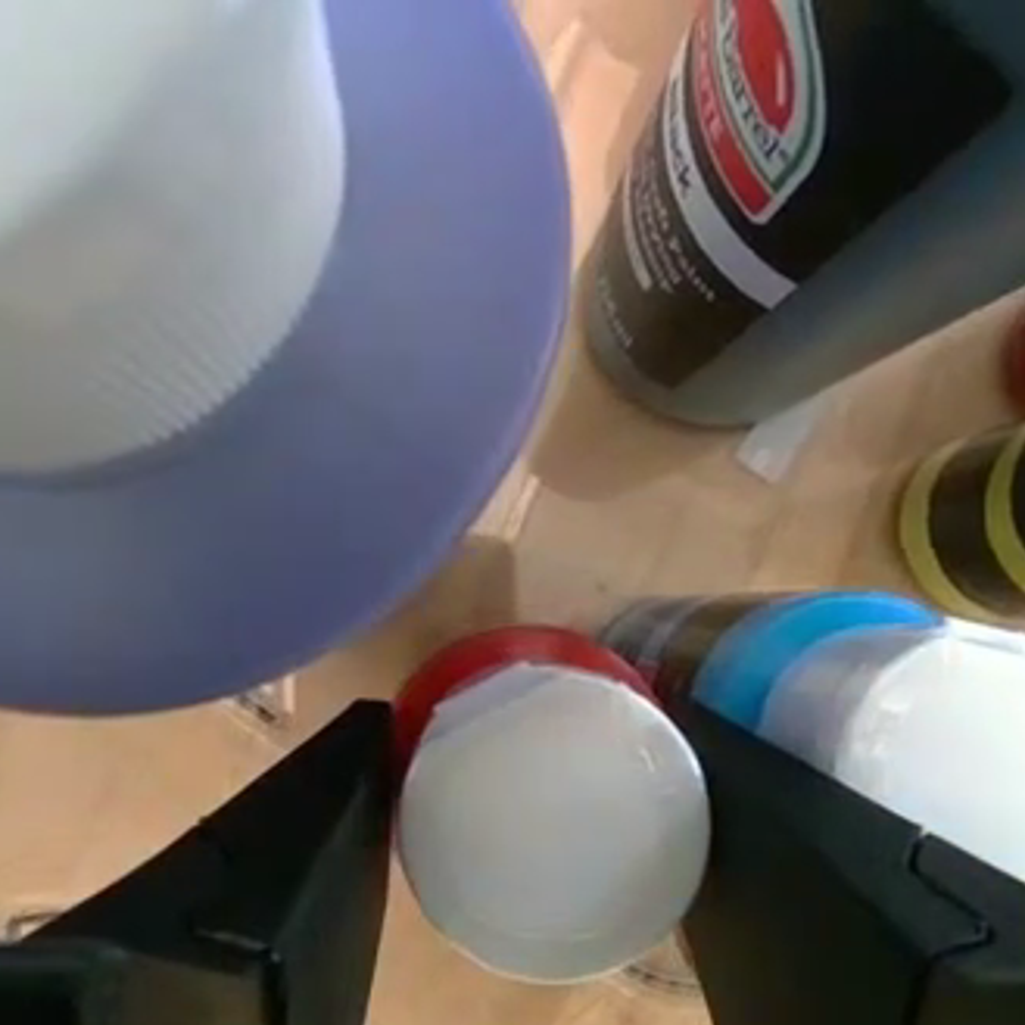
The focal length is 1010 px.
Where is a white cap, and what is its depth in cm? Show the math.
Location: (556, 811)
Edge pixels: (406, 776), (702, 875)
Size in the image = sqrt((702 - 406)**2 + (875 - 776)**2) = 312 px
Physical size ~ 2.6 cm
Distance from the camera = focal length * physical size / size in the image = 1010 * 2.6 / 312 = 8.4 cm
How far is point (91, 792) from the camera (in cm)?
18.5
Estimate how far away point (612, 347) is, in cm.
17.2
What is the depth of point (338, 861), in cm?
7.4
